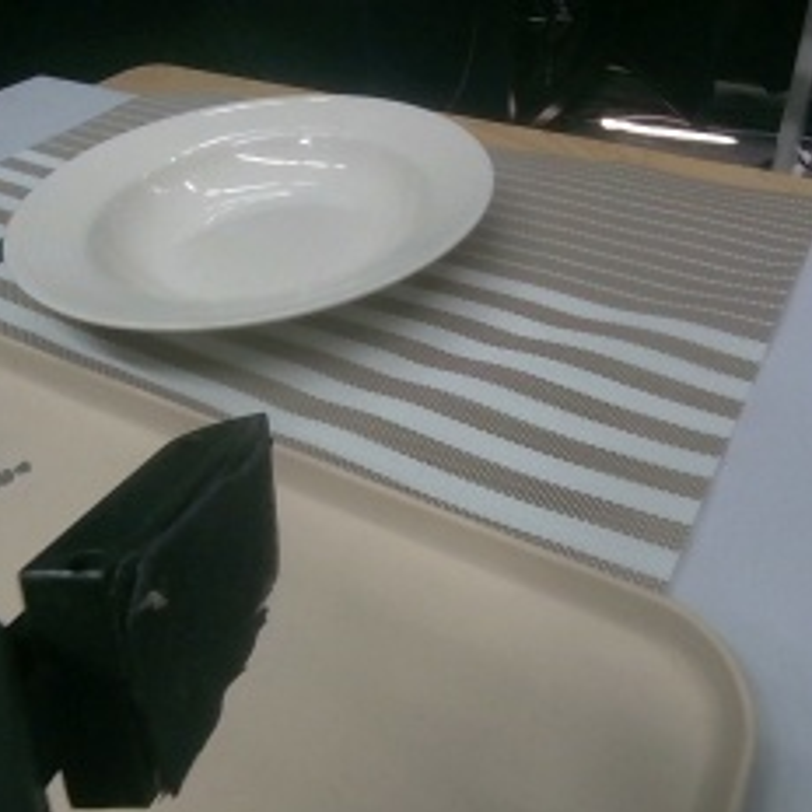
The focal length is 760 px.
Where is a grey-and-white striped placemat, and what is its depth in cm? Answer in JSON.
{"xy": [523, 386], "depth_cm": 28.9}
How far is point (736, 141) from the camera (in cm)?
183.8
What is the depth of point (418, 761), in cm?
18.9
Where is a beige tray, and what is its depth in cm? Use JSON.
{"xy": [484, 694], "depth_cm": 20.0}
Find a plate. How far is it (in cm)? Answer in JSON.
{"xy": [260, 208], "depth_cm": 38.6}
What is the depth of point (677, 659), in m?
0.20
